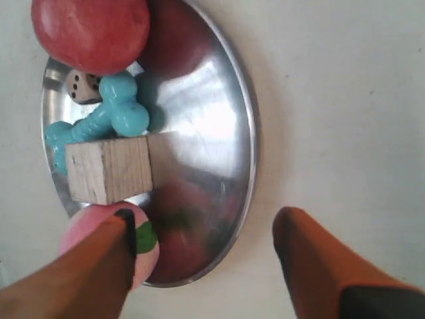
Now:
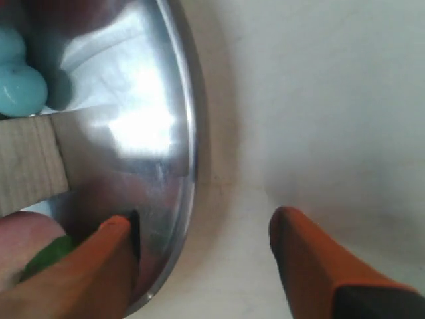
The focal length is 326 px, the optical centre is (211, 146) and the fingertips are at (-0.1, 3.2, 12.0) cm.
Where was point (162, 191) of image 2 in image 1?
[224, 201]
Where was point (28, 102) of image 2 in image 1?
[137, 128]
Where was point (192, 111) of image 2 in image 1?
[254, 148]
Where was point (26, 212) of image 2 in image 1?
[127, 202]
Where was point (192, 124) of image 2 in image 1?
[253, 157]
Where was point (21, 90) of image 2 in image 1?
[135, 119]
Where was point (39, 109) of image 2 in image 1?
[142, 132]
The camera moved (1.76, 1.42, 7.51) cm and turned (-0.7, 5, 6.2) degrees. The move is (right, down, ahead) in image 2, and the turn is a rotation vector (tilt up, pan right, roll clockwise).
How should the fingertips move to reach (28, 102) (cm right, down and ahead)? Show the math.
Match in image 1: (137, 128)
Lens distortion: small
Without the rotation = (137, 128) rotated by (0.7, -5, -6.2) degrees = (105, 133)
Parallax in x = 105 − 28 = 77 px
Pixels from centre = 105 − 211 = -106 px
Depth = (focal length × move right − pixels from centre × move ahead) / parallax = (326 × 1.76 − (-106) × 7.51) / 77 = (573.76 − (-796.06)) / 77 = 1369.82 / 77 = 17.8 cm
Right of the camera = (x − centre x) × depth / focal length = (28 − 211) × 17.8 / 326 = -10.0 cm
Down from the camera = (y − centre y) × depth / focal length = (102 − 146) × 17.8 / 326 = -2.4 cm
From the fingertips = (right, down, depth) − fingertips = (-10.0, -2.4, 17.8) − (-0.1, 3.2, 12.0) = (-9.9, -5.6, 5.8) cm
Would closing now pinch that exact spot? no
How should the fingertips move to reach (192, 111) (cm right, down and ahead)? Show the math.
Match in image 1: (254, 148)
Lens distortion: small
Without the rotation = (254, 148) rotated by (0.7, -5, -6.2) degrees = (225, 141)
Parallax in x = 225 − 192 = 33 px
Pixels from centre = 225 − 211 = 14 px
Depth = (focal length × move right − pixels from centre × move ahead) / parallax = (326 × 1.76 − 14 × 7.51) / 33 = (573.76 − 105.14) / 33 = 468.62 / 33 = 14.2 cm
Right of the camera = (x − centre x) × depth / focal length = (192 − 211) × 14.2 / 326 = -0.8 cm
Down from the camera = (y − centre y) × depth / focal length = (111 − 146) × 14.2 / 326 = -1.5 cm
From the fingertips = (right, down, depth) − fingertips = (-0.8, -1.5, 14.2) − (-0.1, 3.2, 12.0) = (-0.7, -4.7, 2.2) cm
Would closing now pinch that exact spot? no
